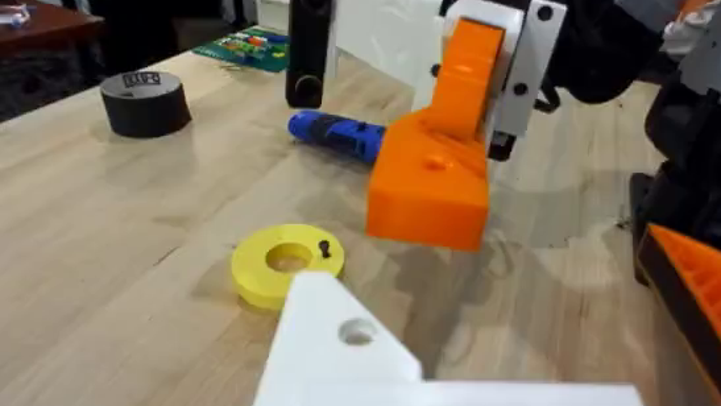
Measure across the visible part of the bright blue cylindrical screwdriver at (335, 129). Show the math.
Actual size ≈ 4.0 cm
Edge pixels: (329, 148), (340, 116)
Size in pixels = √((340 − 329)² + (148 − 116)²) = 34 px
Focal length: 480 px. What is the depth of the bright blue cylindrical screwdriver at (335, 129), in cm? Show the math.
Distance from the camera = focal length × actual size ÷ size in pixels = 480 × 4.0 ÷ 34 = 56.5 cm
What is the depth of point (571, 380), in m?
0.340
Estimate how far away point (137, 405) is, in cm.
29.4
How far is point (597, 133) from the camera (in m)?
0.689
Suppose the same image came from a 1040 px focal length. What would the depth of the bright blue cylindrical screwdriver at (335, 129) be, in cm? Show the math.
Distance from the camera = focal length × actual size ÷ size in pixels = 1040 × 4.0 ÷ 34 = 122.4 cm
